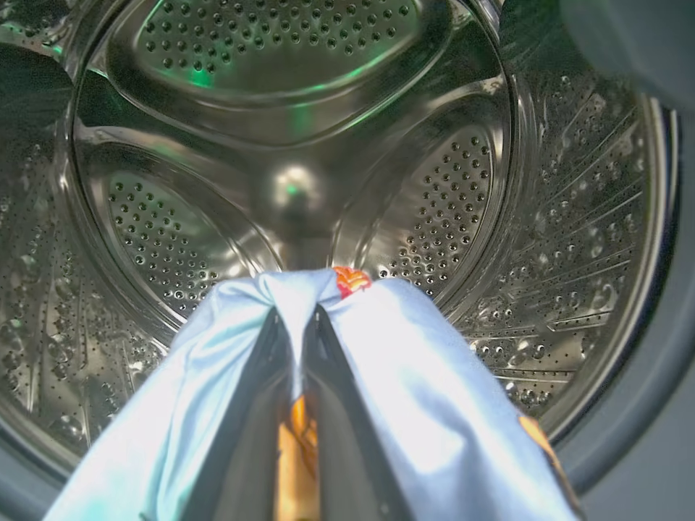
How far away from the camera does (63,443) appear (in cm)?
16.9

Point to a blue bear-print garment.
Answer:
(423, 404)

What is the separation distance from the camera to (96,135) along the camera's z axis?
31.5 centimetres

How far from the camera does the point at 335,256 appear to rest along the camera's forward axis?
39.0 centimetres

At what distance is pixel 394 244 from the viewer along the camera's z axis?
39.8 centimetres

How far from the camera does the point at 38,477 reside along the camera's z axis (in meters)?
0.151

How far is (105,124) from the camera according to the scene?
31.4 cm

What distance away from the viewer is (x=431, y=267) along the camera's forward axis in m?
0.411

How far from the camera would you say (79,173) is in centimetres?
31.4
